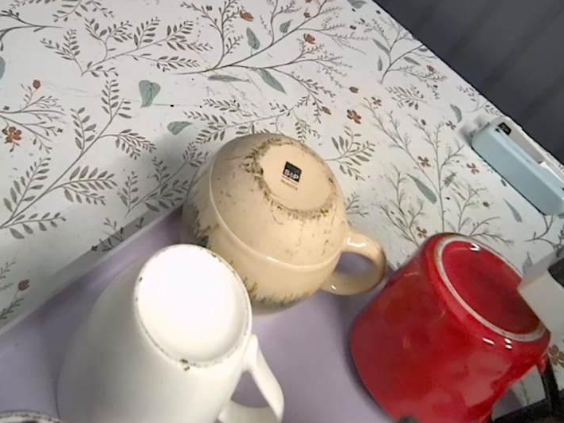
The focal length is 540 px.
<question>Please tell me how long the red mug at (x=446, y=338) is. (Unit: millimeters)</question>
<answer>113</answer>
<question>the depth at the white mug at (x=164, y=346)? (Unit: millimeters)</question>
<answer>210</answer>
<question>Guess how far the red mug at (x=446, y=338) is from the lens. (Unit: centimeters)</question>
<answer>29.7</answer>
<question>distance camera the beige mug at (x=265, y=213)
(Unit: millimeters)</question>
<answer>295</answer>
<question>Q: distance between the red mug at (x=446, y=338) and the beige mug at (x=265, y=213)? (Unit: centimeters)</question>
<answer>12.0</answer>
